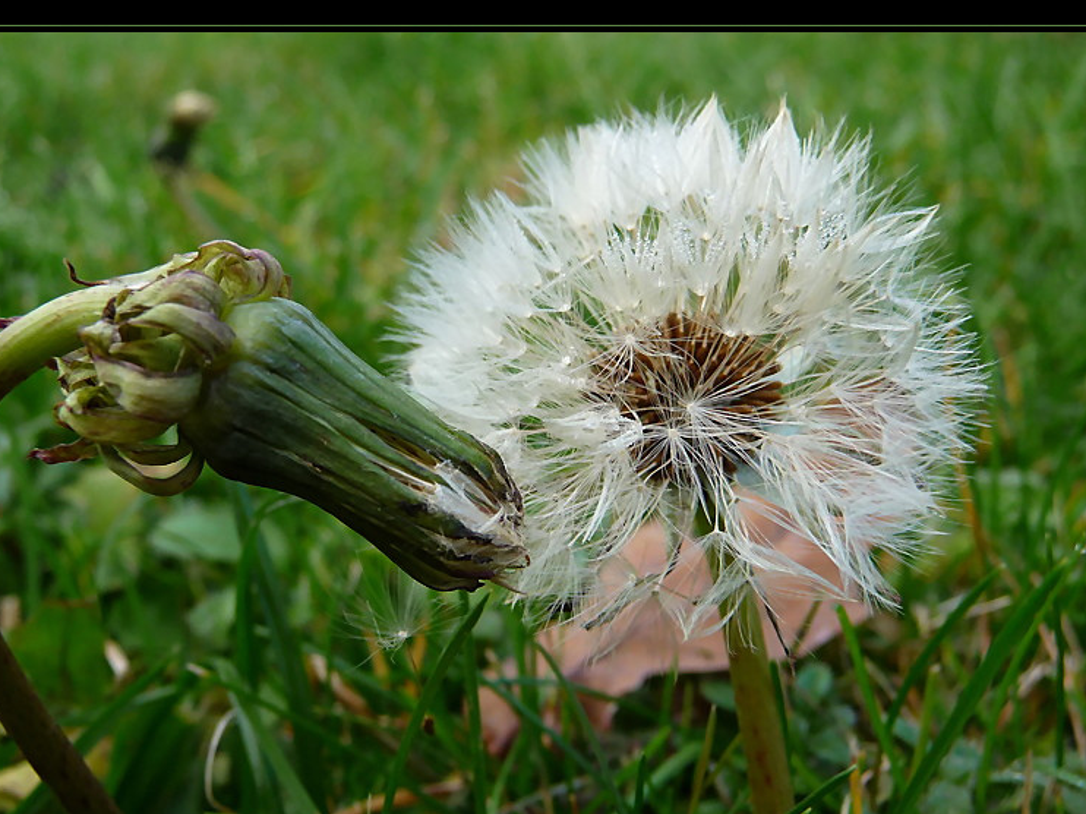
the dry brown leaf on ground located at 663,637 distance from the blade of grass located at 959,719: 30 millimetres.
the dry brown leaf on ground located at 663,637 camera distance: 157 millimetres.
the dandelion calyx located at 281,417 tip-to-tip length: 33 millimetres.
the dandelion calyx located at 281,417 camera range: 116 millimetres.
